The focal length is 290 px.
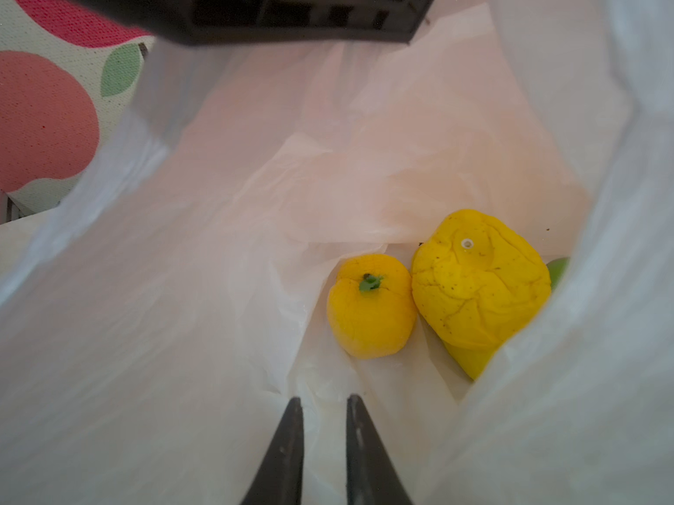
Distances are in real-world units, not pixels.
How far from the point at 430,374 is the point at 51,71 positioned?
0.462 metres

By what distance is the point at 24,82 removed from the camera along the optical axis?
286 mm

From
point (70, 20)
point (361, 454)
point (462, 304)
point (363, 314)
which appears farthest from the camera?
point (70, 20)

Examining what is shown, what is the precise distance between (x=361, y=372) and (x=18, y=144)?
43.8 cm

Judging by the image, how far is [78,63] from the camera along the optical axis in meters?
0.301

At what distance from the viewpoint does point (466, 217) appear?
16.9cm

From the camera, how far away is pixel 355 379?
0.210 metres

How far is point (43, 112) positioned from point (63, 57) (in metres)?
0.063

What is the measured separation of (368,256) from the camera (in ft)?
0.705

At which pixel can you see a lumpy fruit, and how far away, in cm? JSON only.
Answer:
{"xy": [479, 283], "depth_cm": 15.4}

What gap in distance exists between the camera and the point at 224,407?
0.192 meters

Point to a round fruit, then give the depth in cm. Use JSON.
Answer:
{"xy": [372, 305], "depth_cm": 18.9}

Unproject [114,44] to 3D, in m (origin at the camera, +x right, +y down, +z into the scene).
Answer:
(-0.251, -0.220, 0.310)

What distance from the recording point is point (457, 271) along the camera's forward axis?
6.31 inches

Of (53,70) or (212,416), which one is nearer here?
(212,416)

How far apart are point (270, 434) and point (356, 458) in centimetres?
13.8

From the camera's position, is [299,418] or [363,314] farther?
[363,314]

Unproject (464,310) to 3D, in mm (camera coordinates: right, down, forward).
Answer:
(66, 28, 158)

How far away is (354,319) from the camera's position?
0.615ft
